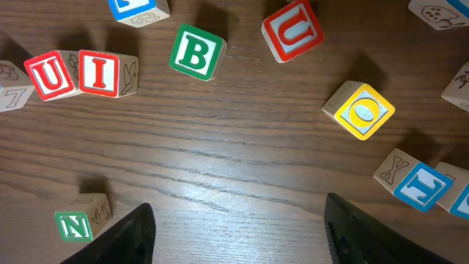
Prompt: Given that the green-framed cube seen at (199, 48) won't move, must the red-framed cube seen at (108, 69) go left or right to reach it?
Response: right

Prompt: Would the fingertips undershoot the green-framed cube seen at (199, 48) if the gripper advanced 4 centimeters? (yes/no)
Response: yes

